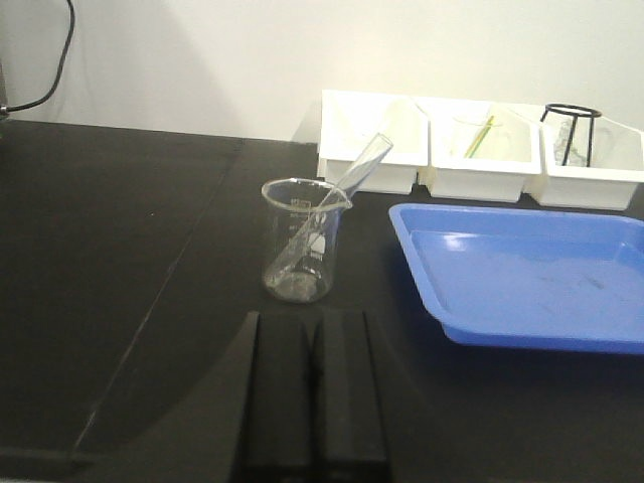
[request] From where this photo was taken, how far away is the surface at column 110, row 319, in mm? A rough figure will do. Spell it out.
[reply] four hundred twenty millimetres
[request] From where this photo was taken, how far away is the surface at column 437, row 270, in mm? A rough figure will do. Spell it out.
[reply] five hundred thirty millimetres
[request] From where this photo was taken, how far away is the surface at column 377, row 439, in mm? A rough figure will do. Spell it out.
[reply] seventy-four millimetres
[request] From where this photo was taken, how far away is the surface at column 311, row 383, in mm? A rough figure will do. Spell it out.
[reply] ninety-one millimetres
[request] From where this photo was taken, how far away is the surface at column 317, row 79, in mm? A rough figure will do. Spell it out.
[reply] nine hundred forty-two millimetres
[request] From where this photo was taken, how far away is the surface at column 546, row 467, in mm? A rough figure will do. Spell it out.
[reply] three hundred thirteen millimetres
